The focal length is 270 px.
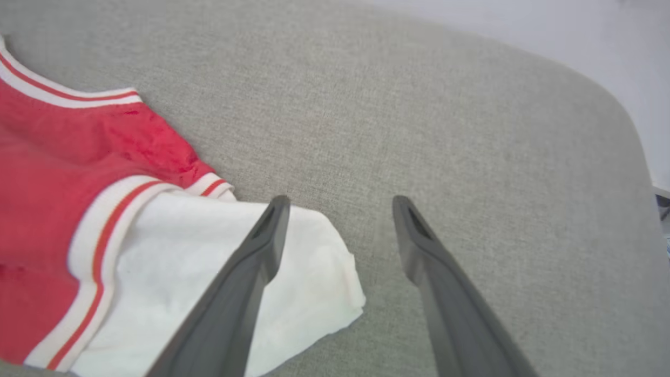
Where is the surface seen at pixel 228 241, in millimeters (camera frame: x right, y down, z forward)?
(-51, 25, 125)

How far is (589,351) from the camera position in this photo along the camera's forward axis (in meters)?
0.15

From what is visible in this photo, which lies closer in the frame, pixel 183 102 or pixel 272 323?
pixel 272 323

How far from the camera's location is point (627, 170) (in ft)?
0.69

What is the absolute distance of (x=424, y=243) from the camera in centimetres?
8.2

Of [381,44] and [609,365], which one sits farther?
[381,44]

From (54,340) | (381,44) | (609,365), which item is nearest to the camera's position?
(54,340)

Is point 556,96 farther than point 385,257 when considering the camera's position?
Yes

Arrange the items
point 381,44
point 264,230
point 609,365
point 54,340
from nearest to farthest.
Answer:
point 264,230
point 54,340
point 609,365
point 381,44

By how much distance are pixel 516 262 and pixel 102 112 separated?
0.28 m

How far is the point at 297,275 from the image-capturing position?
5.19 inches

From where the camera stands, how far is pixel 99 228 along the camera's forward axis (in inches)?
4.27

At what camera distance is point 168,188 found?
126 mm

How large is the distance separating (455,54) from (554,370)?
0.25 m

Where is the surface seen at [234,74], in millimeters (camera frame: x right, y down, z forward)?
(-74, -83, 192)

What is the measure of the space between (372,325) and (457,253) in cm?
6.9

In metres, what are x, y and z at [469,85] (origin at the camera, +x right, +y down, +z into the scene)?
(0.115, -0.087, 0.219)

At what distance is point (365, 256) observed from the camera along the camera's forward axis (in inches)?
6.09

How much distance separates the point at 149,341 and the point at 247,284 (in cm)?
8.8

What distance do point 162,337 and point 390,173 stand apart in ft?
0.50

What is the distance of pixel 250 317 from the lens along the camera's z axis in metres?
0.07

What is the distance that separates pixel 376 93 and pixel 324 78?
0.04m

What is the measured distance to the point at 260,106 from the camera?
183 millimetres
